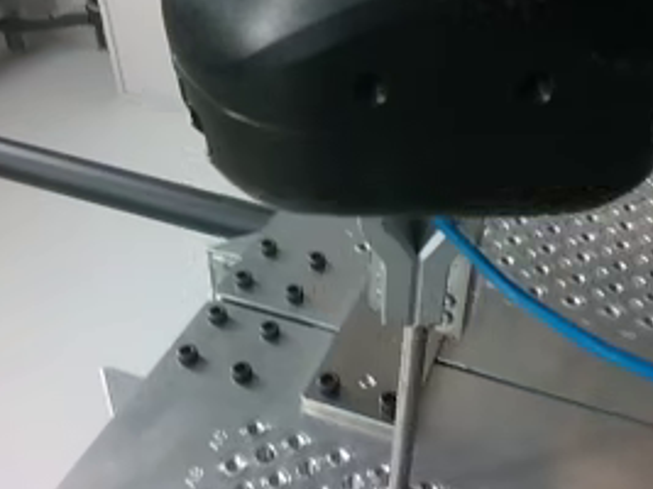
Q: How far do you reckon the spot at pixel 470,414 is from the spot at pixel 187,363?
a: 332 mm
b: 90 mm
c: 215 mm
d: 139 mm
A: d
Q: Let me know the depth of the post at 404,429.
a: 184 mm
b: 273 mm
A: b
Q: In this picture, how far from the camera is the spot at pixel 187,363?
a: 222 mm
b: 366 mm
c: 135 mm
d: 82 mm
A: b
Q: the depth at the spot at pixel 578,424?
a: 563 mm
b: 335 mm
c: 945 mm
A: b
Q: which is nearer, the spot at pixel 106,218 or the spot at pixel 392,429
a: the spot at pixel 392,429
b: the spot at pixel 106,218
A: a
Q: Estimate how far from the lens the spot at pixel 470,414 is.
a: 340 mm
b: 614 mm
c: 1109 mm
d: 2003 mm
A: a
